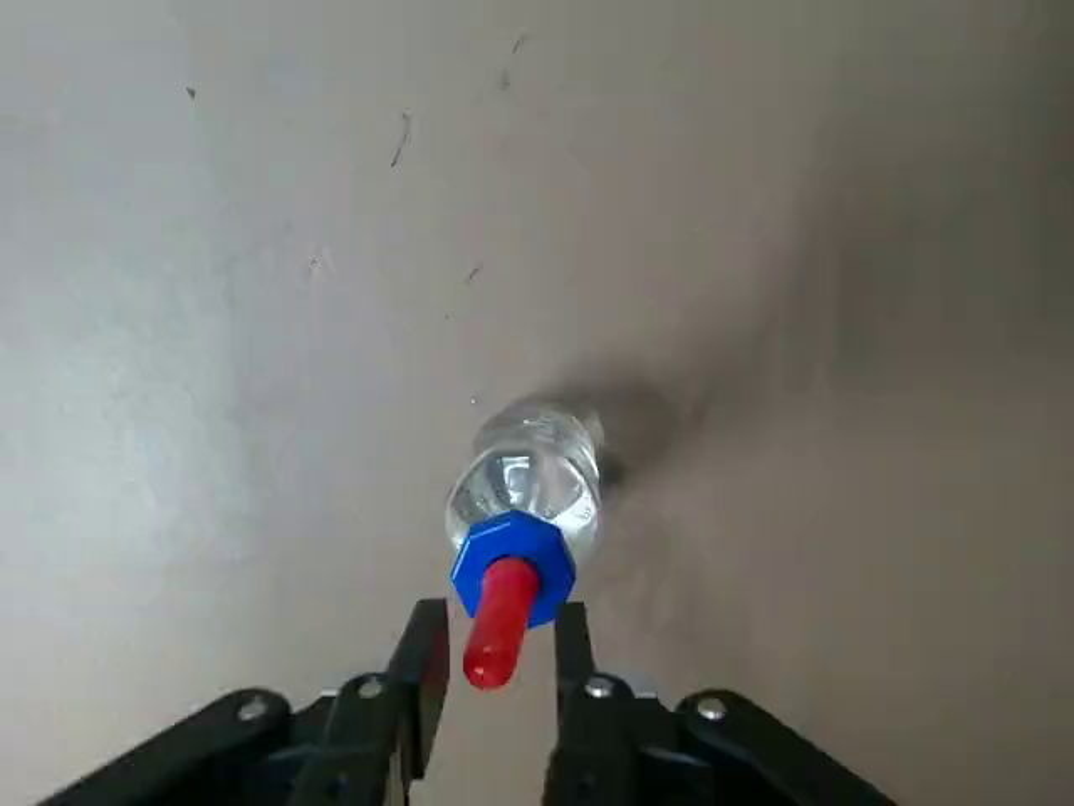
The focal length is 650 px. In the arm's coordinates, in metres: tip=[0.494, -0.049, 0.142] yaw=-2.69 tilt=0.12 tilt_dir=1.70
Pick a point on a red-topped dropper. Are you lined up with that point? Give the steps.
Red-topped dropper: pixel (512, 580)
Going straight down, the gripper lands at: (505, 624)
Gap right in the picture ~ 0.000 m
Gap up in the picture ~ 0.000 m
Picture right, in the arm's axes = (cos(yaw), sin(yaw)) = (cos(-2.69), sin(-2.69)) = (-0.900, -0.436)
Picture up, in the arm's axes = (-sin(yaw), cos(yaw)) = (0.436, -0.900)
Move = gap right * picture right + gap up * picture up = 0.000 * (-0.900, -0.436) + 0.000 * (0.436, -0.900) = (0.000, 0.000) m
Target = tip + move = (0.494, -0.049) + (0.000, 0.000) = (0.494, -0.049) m
Length of the move = sqrt(0.000**2 + 0.000**2) = 0.000 m
Lined up (within 0.02 m)? 0.000 < 0.02, so yes
